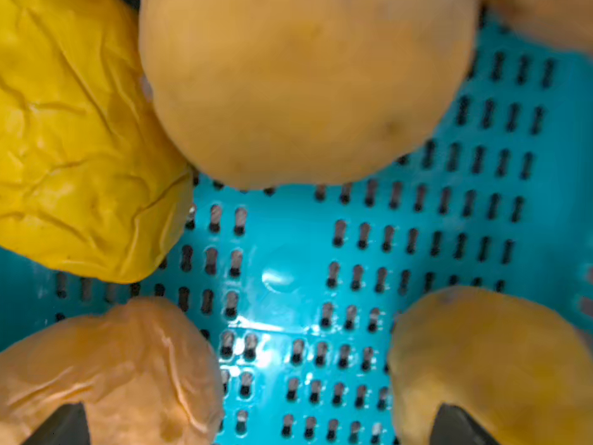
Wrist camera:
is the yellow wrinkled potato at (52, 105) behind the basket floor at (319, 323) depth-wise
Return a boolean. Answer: False
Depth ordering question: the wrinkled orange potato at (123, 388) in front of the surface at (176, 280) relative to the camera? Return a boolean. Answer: True
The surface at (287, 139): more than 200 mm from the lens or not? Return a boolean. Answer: False
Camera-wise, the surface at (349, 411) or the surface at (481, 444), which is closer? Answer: The surface at (481, 444)
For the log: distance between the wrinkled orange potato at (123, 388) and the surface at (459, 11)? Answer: 123 mm
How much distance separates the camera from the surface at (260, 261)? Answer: 157 mm
